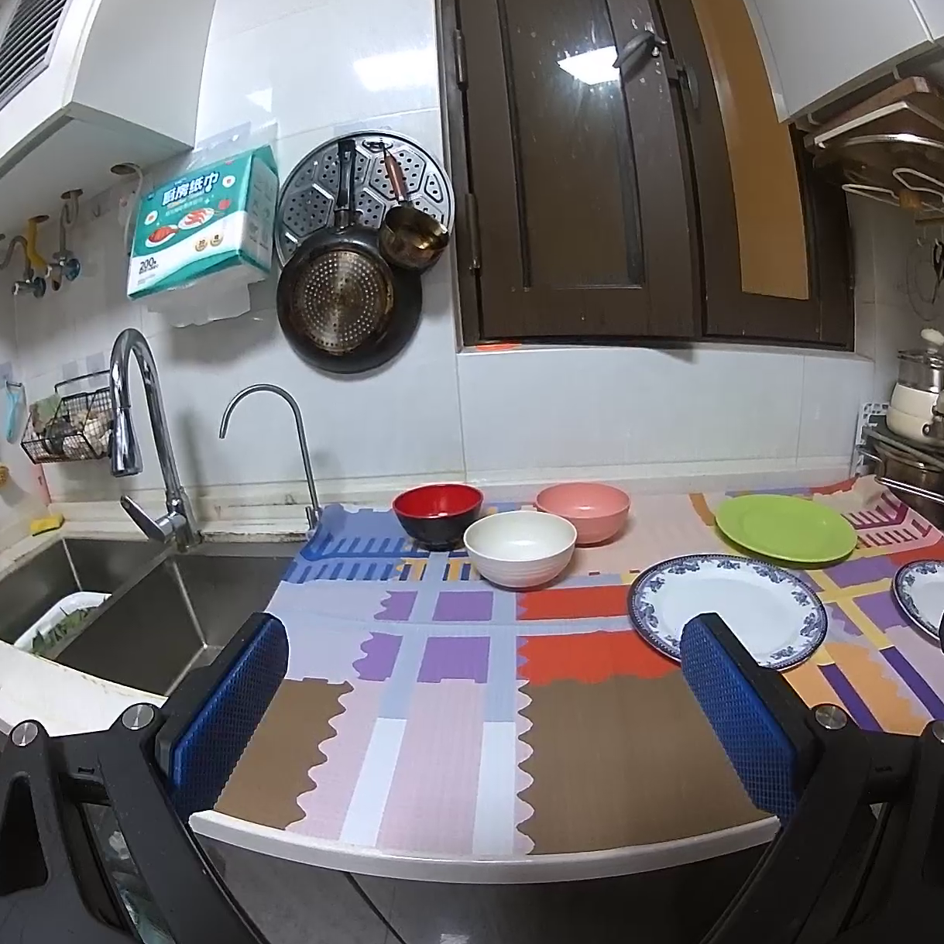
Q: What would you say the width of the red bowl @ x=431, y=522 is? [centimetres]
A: Just about 10.0 cm.
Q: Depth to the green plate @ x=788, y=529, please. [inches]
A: It's about 23.0 in away.
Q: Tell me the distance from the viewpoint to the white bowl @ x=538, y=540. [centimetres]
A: I'd say 58.4 cm.
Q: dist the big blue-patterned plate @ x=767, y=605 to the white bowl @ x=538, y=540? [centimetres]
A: About 28.6 cm.
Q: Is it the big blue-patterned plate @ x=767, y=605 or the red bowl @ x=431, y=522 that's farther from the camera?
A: The red bowl is the more distant one.
